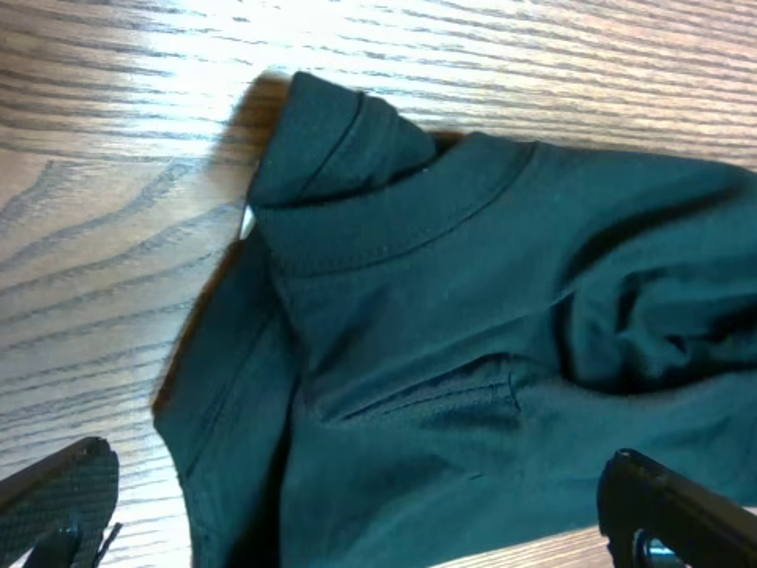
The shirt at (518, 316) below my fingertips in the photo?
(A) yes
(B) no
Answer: (B) no
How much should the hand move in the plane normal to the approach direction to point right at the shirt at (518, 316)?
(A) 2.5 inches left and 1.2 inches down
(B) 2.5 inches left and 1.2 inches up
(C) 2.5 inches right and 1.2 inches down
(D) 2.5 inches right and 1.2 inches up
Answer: (C) 2.5 inches right and 1.2 inches down
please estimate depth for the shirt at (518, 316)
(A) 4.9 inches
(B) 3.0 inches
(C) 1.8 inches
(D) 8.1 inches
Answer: (D) 8.1 inches
